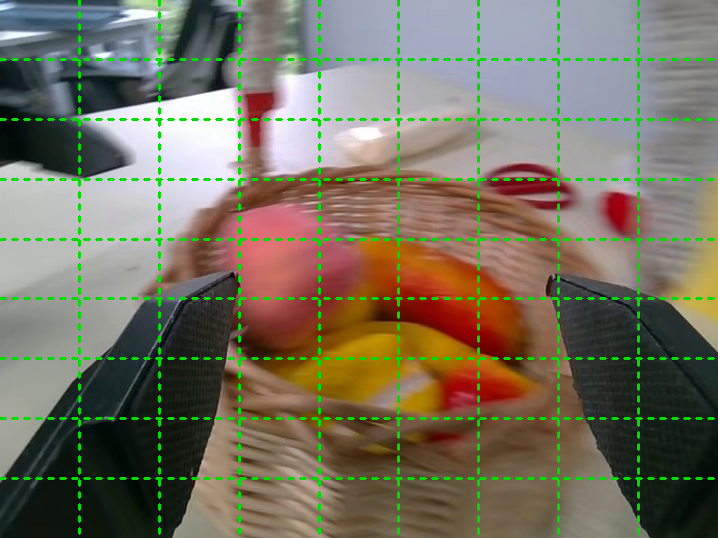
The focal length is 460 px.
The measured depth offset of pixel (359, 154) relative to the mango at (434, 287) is 25.0 cm.
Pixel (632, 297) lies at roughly 7.8 cm from the camera.
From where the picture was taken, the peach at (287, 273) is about 20.6 cm away.
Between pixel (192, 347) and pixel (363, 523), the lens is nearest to pixel (192, 347).
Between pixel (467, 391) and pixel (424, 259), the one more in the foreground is pixel (467, 391).
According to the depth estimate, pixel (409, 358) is 21.7 cm from the camera.
